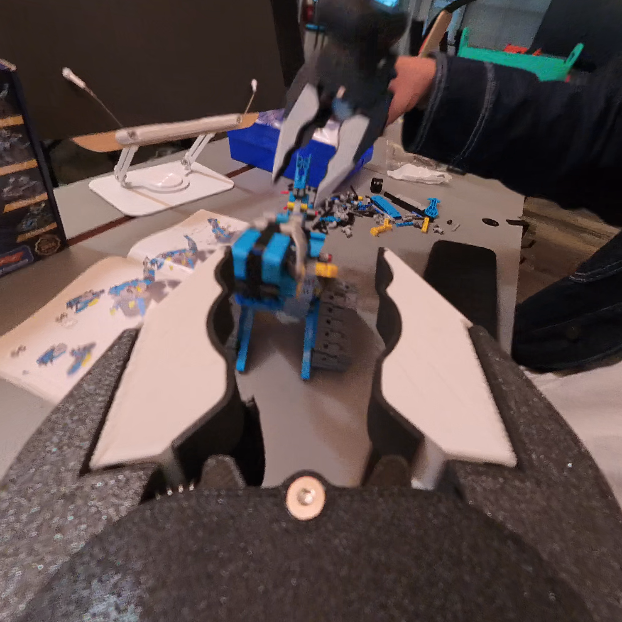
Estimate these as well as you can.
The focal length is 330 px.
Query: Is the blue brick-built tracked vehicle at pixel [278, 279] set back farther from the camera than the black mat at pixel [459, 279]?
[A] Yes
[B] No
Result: B
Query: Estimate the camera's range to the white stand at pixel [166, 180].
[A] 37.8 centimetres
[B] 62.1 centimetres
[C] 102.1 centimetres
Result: B
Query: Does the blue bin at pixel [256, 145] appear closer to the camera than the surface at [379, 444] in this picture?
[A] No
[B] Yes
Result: A
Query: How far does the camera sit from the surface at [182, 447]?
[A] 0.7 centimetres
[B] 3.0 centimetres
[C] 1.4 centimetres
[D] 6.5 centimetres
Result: D
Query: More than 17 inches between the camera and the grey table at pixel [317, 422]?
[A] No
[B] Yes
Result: A
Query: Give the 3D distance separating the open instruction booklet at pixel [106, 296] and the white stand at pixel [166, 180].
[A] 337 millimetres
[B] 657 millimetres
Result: A
